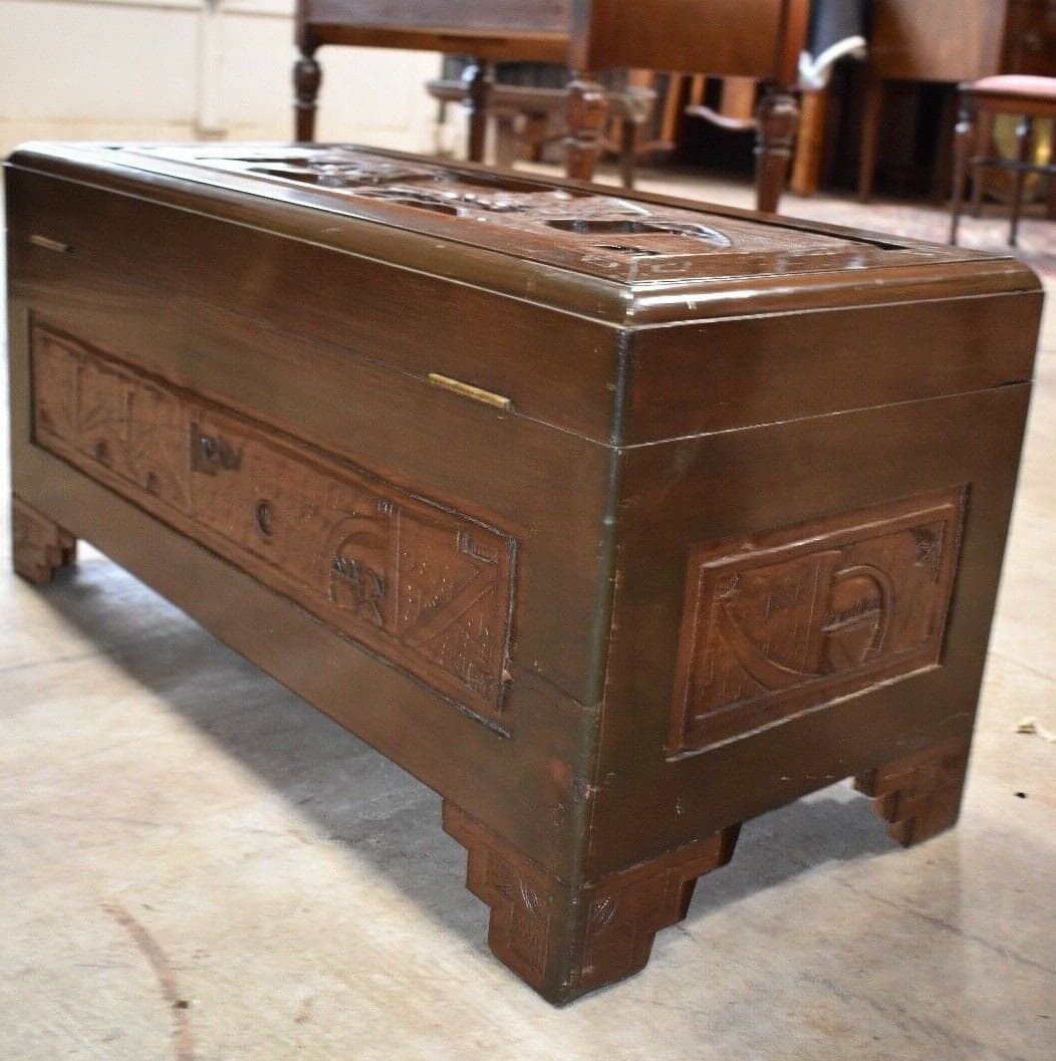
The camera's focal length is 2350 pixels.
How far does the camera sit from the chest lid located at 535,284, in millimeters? Approximately 1854 millimeters.
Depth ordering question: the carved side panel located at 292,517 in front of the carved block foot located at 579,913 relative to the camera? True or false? False
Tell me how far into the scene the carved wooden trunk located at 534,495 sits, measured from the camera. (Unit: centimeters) The carved wooden trunk located at 534,495 sits about 188 centimeters away.
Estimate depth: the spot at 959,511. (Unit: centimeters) About 209 centimeters from the camera.
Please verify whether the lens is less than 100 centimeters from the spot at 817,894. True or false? False
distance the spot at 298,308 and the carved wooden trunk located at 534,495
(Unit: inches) It comes to 14 inches.
